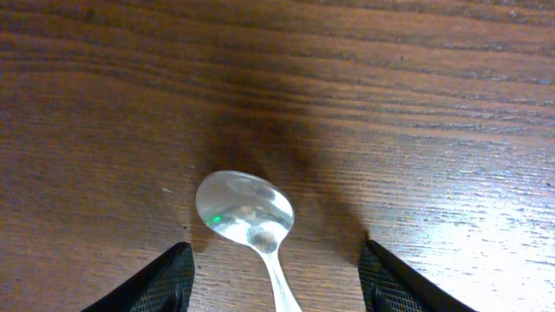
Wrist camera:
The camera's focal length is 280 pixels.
**Question:** From this vantage point, how far off is the spot at pixel (154, 237), in cm? Just the number.
**Answer:** 10.0

**Question:** Find the depth of the spot at pixel (46, 249). I need it in cm. Just the number.
**Answer:** 10.4

**Question:** From the camera, how far is the spot at pixel (437, 149), in cm? Just the number.
**Answer:** 8.4

**Question:** Along the viewing direction, how far away is the spot at pixel (81, 180), in cm? Just the number.
**Answer:** 9.4

